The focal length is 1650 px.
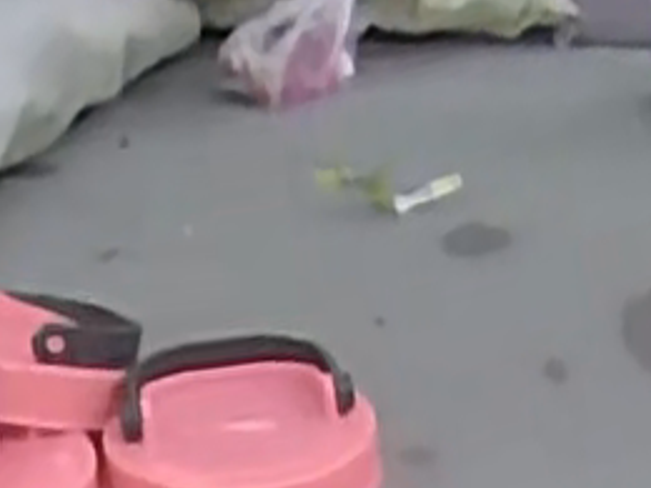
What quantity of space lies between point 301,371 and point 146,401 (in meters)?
0.057

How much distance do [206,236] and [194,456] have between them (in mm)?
248

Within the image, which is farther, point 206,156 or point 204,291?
point 206,156

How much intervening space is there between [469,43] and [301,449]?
1.800 feet

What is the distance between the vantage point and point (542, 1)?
105.6 cm

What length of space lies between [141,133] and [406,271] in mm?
249

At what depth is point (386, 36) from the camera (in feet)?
3.409

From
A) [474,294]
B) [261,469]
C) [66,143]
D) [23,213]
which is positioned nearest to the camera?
[261,469]

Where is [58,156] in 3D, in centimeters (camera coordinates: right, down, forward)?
(-14.6, -4.8, 90.9)

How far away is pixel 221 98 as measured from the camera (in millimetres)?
987

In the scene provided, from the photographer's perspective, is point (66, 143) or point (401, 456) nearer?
point (401, 456)

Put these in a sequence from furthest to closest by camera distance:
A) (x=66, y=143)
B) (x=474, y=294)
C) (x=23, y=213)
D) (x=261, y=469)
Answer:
(x=66, y=143)
(x=23, y=213)
(x=474, y=294)
(x=261, y=469)

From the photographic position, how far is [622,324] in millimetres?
690

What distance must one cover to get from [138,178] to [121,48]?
0.097 meters

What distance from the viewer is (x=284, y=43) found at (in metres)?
0.985

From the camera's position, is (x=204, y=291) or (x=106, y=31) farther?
(x=106, y=31)

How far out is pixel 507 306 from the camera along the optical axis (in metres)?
0.712

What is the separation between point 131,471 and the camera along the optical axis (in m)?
0.563

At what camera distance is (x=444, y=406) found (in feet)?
2.064

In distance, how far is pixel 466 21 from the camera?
1.062m

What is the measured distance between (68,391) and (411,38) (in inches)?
20.72

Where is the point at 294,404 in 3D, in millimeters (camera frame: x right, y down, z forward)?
(-11, 57, 594)

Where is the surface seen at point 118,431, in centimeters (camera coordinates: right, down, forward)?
(-7.1, 6.4, 57.1)
